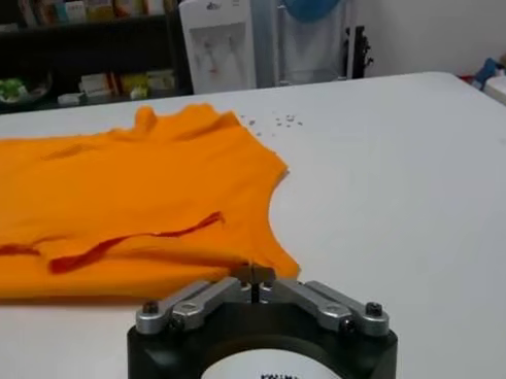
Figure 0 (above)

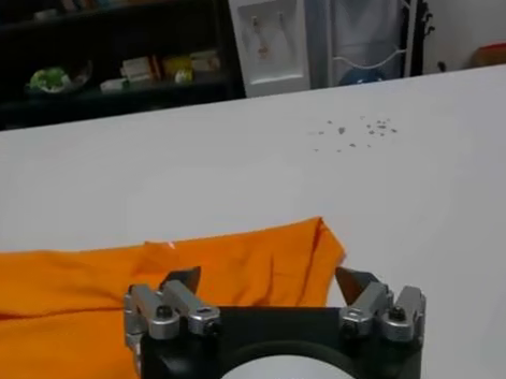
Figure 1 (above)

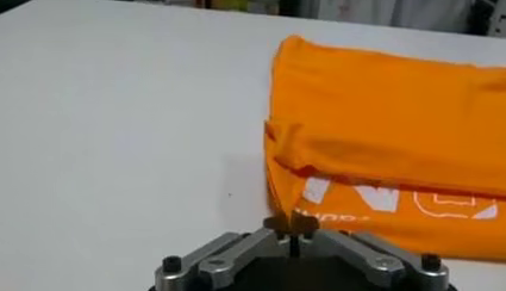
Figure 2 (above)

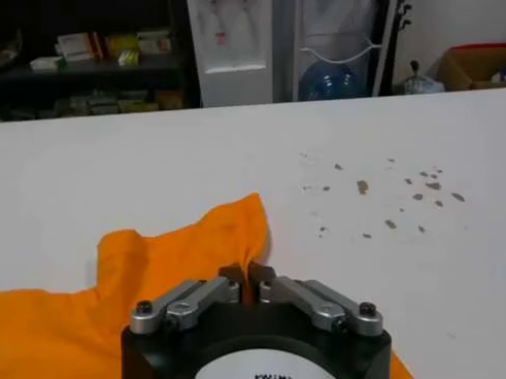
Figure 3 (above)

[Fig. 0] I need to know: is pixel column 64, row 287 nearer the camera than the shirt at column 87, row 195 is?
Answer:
Yes
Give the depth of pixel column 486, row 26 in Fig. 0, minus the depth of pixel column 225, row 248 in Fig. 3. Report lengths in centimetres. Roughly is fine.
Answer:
151 centimeters
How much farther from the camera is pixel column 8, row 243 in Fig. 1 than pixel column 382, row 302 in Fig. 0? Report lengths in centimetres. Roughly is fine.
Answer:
20 centimeters
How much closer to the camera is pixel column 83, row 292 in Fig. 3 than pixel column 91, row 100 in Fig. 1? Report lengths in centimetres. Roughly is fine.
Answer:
159 centimeters
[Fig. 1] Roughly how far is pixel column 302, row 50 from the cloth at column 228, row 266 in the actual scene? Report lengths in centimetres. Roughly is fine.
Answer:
About 138 centimeters
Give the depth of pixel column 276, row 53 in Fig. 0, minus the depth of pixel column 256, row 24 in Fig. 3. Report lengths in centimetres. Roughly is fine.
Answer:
37 centimeters
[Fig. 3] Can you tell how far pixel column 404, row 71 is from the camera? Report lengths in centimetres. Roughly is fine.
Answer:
About 168 centimeters
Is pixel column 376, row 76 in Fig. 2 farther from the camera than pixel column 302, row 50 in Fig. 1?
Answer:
No
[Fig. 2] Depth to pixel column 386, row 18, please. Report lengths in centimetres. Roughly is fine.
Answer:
About 152 centimeters
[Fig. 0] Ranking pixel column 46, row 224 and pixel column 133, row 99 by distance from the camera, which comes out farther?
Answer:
Pixel column 133, row 99
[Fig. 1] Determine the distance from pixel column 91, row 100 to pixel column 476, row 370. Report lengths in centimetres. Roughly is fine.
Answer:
About 195 centimeters
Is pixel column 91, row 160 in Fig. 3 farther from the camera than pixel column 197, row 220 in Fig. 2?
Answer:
Yes
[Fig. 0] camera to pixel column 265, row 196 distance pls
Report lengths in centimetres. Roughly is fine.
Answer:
About 33 centimeters
